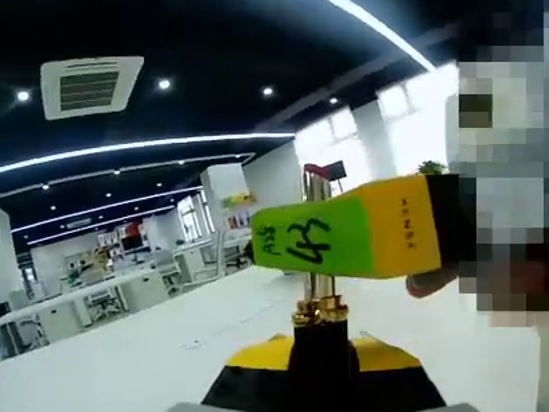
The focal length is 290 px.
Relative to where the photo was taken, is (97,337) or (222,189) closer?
(97,337)

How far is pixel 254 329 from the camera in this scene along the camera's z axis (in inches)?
22.27

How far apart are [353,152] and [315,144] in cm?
99.1

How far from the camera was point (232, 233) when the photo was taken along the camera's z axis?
483.6 centimetres

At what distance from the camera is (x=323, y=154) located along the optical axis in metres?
5.99

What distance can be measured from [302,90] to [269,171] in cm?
261.0

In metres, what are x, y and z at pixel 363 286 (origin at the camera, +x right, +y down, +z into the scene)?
(0.202, 0.186, 0.612)

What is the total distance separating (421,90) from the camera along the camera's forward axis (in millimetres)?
4227

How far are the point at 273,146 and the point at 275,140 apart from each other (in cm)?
24.9

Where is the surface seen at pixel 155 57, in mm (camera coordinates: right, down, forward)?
(-1353, -1565, 2579)

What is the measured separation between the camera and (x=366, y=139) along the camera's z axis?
521.4 centimetres

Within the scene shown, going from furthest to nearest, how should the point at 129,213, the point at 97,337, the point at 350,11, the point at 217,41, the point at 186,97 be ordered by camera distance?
1. the point at 129,213
2. the point at 186,97
3. the point at 217,41
4. the point at 350,11
5. the point at 97,337

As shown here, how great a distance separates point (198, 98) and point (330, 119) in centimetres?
303.6

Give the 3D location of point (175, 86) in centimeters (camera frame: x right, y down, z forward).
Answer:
(-134.1, -151.9, 332.4)

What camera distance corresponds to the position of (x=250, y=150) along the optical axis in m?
6.70

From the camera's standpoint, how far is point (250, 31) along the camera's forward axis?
2.72 m

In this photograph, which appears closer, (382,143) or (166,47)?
(166,47)

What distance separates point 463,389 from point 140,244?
24.130 ft

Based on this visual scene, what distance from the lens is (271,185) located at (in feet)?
22.54

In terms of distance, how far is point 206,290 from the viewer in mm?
1106

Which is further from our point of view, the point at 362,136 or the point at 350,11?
the point at 362,136

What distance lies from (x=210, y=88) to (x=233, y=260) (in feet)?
9.69

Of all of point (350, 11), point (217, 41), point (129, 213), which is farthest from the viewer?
point (129, 213)
